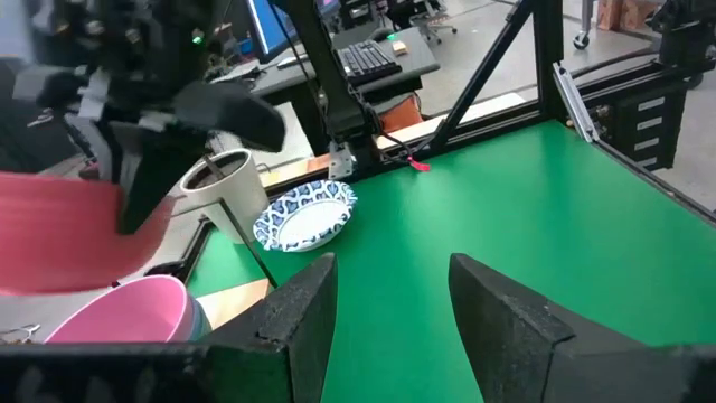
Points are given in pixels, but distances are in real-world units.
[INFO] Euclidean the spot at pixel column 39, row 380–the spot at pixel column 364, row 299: 44.3 centimetres.
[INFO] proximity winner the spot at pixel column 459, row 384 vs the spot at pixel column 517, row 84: The spot at pixel column 459, row 384.
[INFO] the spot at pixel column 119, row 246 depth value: 24.1 centimetres.
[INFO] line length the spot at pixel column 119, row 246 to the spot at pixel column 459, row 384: 30.9 centimetres.
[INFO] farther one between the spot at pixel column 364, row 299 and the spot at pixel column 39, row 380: The spot at pixel column 364, row 299.
